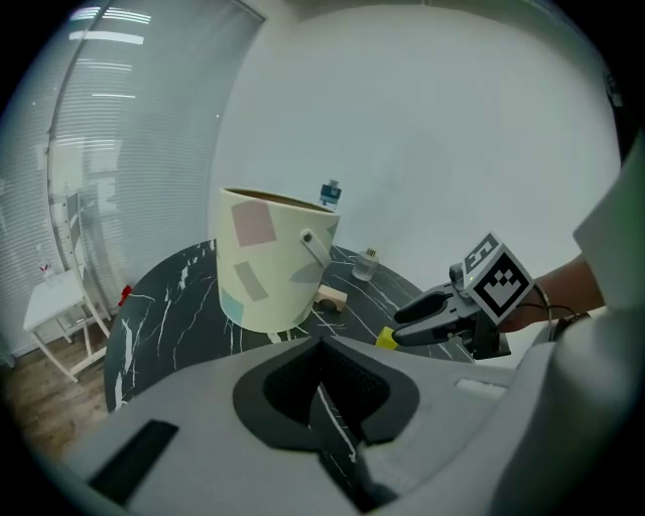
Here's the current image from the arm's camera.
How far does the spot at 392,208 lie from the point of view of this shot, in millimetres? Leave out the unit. 674
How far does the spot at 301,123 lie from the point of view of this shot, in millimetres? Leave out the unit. 711
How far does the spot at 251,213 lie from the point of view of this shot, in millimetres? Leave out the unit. 136
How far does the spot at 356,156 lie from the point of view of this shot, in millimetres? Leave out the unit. 670
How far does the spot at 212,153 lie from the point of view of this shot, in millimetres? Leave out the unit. 837
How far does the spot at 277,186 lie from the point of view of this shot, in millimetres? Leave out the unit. 877
